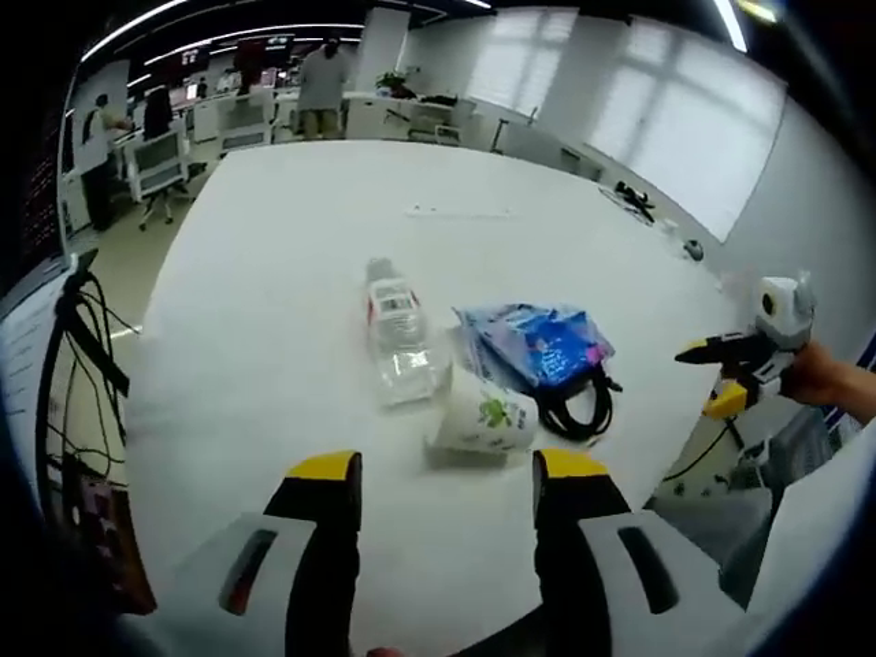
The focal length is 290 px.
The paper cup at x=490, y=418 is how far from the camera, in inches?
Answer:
8.6
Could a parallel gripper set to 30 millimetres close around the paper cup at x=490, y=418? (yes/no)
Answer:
no
